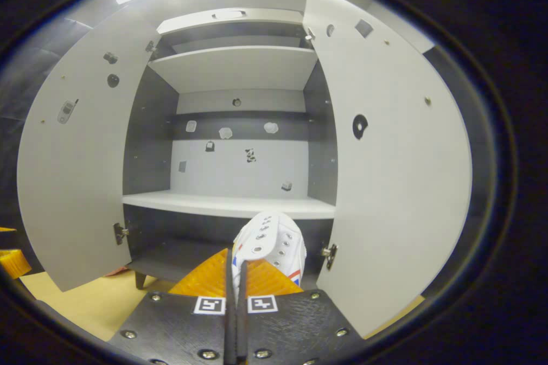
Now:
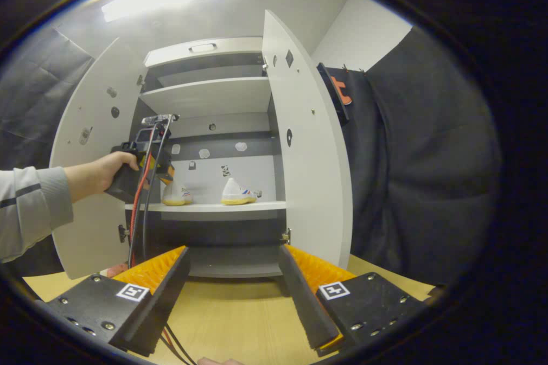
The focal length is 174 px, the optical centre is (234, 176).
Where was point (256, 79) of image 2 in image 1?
[295, 50]
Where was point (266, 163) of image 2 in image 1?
[300, 150]
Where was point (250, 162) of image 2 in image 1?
[280, 148]
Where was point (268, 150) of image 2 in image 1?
[304, 135]
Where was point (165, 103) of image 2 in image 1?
[180, 72]
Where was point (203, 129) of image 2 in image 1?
[225, 104]
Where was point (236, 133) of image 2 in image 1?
[265, 111]
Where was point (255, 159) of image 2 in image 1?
[287, 144]
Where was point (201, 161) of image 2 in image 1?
[221, 142]
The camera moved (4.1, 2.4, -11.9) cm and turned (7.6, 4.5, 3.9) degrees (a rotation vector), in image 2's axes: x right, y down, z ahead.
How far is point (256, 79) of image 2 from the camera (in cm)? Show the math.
In image 1: (295, 50)
Lens distortion: too large to triangulate
Estimated depth ~ 49.1 cm
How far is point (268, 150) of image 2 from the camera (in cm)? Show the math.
In image 1: (304, 135)
Lens distortion: too large to triangulate
Estimated depth ~ 70.2 cm
